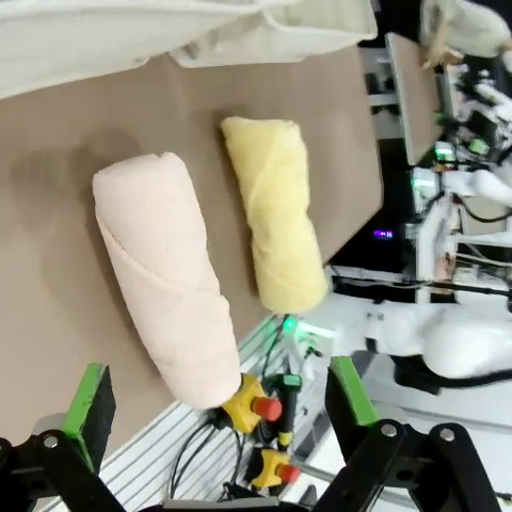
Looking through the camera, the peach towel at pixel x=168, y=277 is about twenty-seven centimetres away.
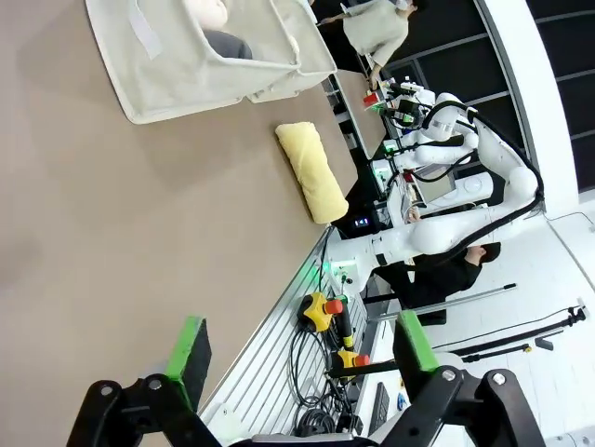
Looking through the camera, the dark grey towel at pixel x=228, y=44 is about forty-five centimetres away.
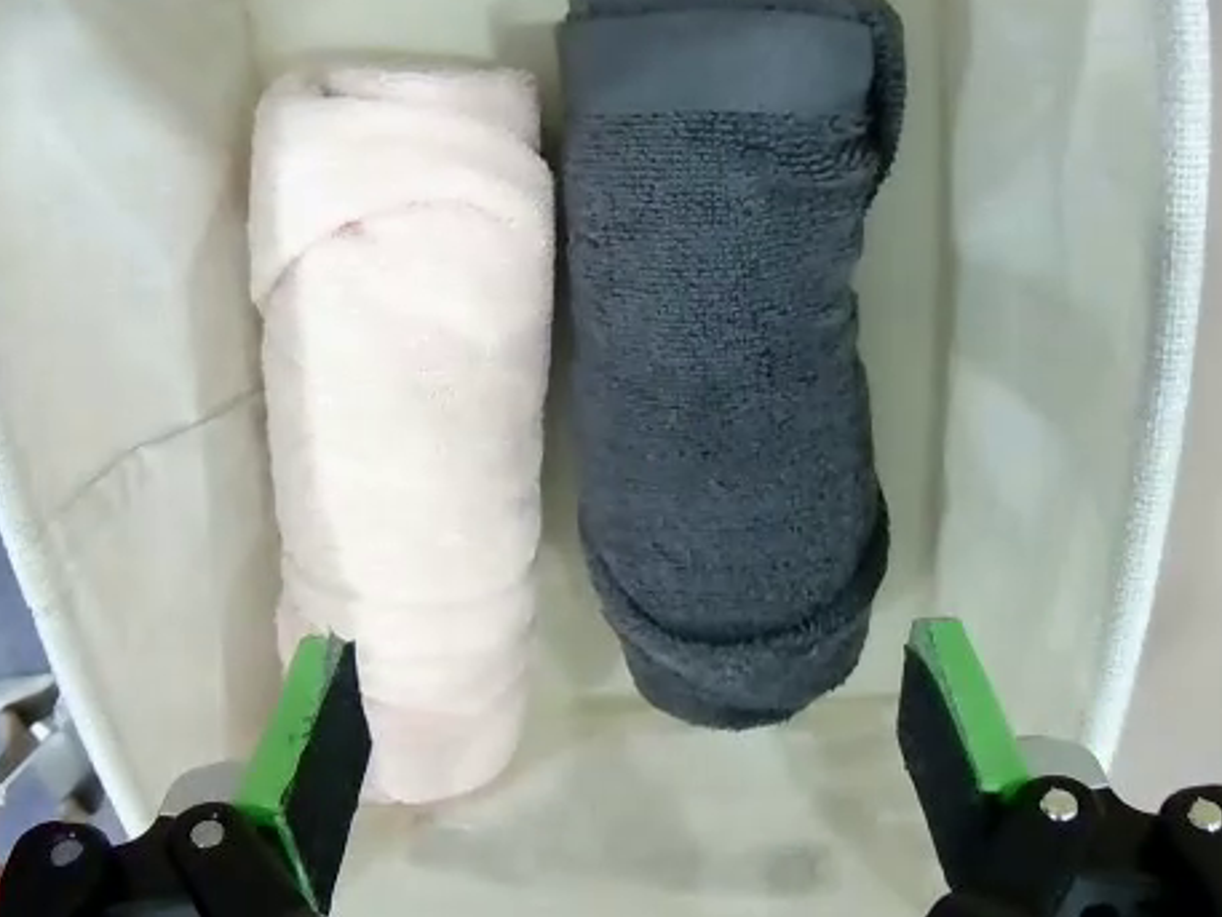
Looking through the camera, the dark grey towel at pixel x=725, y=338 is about twenty-one centimetres away.
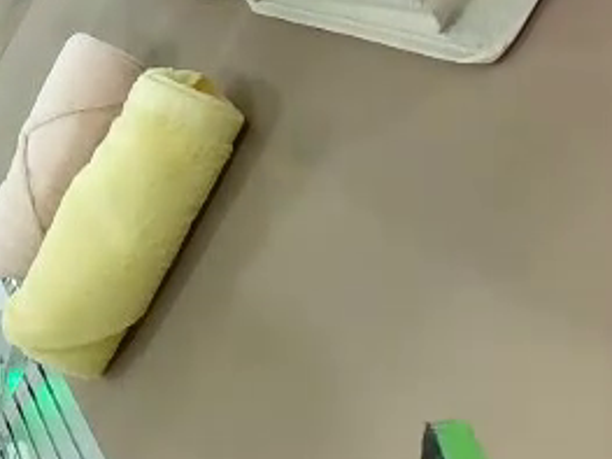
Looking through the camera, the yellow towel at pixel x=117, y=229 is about fifty-four centimetres away.
